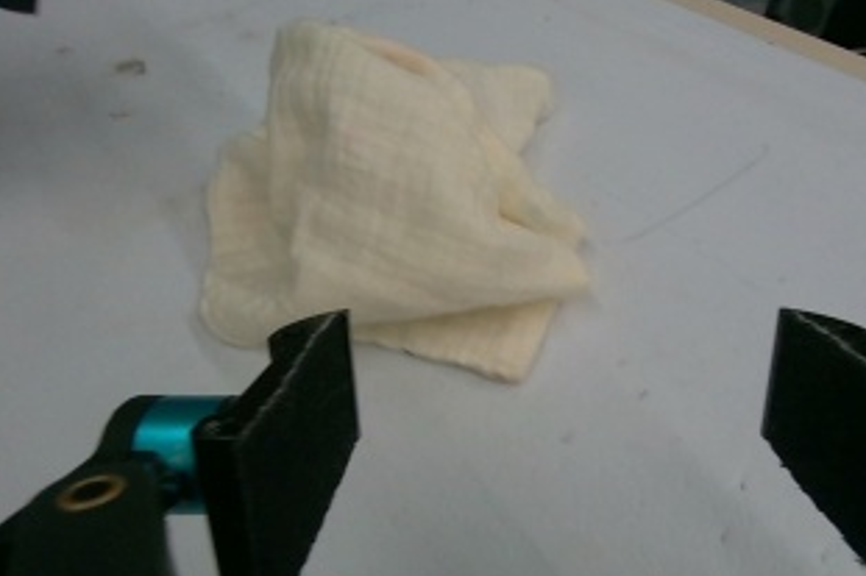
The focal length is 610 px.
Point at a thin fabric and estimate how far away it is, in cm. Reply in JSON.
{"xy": [385, 218], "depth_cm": 19.5}
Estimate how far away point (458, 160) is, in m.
0.199
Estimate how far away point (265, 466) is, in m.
0.070
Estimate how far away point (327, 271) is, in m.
0.195
